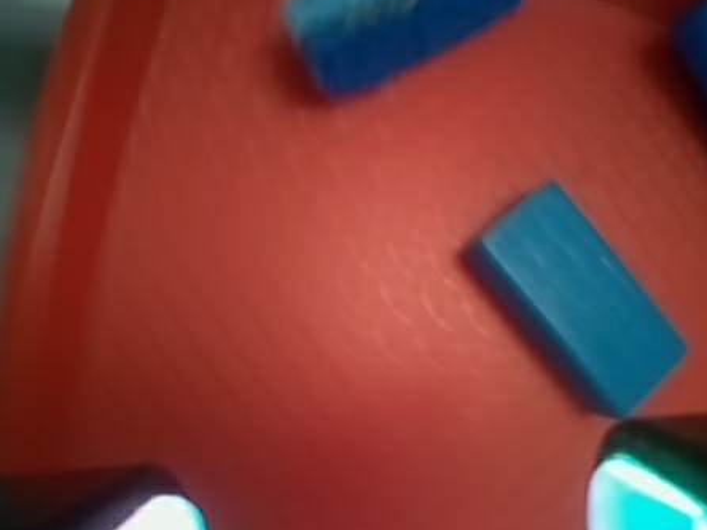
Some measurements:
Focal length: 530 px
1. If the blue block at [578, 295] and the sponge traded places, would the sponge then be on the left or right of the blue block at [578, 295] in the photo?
right
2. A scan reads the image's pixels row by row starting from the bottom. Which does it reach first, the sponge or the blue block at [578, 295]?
the blue block
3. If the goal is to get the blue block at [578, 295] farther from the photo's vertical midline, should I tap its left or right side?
left
